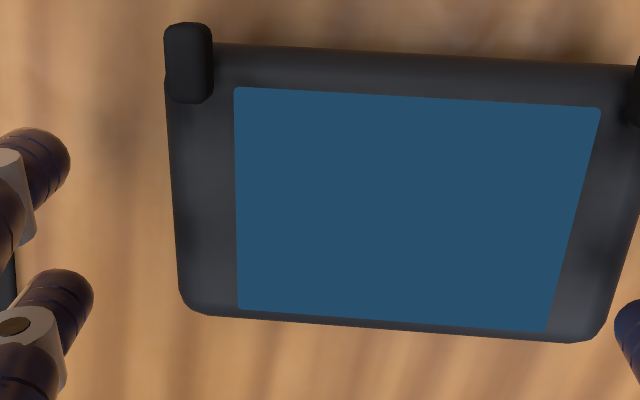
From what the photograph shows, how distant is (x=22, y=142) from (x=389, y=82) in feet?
0.450

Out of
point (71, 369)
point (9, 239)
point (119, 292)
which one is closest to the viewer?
point (9, 239)

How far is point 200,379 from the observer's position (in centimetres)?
35.2

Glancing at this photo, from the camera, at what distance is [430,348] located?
0.330 m

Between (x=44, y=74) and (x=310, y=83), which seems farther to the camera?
(x=44, y=74)

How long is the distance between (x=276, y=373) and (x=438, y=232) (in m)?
0.168

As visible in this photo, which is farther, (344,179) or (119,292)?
(119,292)

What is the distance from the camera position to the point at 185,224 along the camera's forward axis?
0.249 metres

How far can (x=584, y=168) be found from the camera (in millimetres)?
221

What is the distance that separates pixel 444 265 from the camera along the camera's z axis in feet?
0.798

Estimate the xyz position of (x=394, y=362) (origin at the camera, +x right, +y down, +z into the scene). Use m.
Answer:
(0.047, 0.103, 0.336)

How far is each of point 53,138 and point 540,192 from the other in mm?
194

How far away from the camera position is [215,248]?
0.251 m

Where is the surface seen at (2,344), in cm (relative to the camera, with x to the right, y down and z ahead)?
(-10.1, 4.6, 16.8)

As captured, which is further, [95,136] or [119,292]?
[119,292]

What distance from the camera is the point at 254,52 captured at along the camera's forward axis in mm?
223

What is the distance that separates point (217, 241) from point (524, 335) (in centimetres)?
15.7

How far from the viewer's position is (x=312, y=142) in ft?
0.736

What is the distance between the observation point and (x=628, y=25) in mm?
250

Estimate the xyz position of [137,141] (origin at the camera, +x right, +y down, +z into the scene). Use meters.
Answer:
(-0.100, -0.032, 0.289)

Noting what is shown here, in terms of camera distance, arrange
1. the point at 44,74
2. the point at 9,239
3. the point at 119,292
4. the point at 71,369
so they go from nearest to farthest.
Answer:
the point at 9,239 → the point at 44,74 → the point at 119,292 → the point at 71,369

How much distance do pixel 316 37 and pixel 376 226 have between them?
0.099 metres

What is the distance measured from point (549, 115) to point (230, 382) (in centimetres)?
25.8
